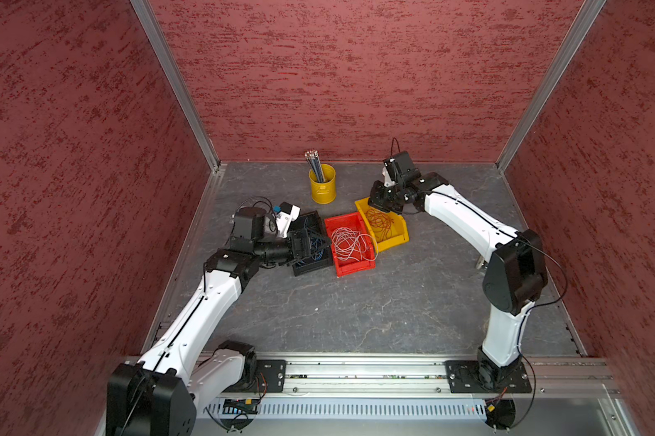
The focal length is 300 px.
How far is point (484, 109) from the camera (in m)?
1.07
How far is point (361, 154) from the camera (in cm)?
123.8
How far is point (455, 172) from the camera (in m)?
1.22
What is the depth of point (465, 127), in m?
1.14
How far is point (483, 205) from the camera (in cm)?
111.2
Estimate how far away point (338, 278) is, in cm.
92.4
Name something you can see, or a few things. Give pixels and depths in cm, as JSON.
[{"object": "blue cable", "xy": [315, 243], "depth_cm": 94.9}, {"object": "yellow metal cup", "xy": [325, 192], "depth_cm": 104.4}, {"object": "white cable tangle", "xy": [363, 293], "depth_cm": 89.8}, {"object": "red plastic bin", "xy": [353, 249], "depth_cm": 97.2}, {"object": "black plastic bin", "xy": [320, 248], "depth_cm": 69.7}, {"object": "yellow plastic bin", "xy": [388, 229], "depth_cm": 103.7}]
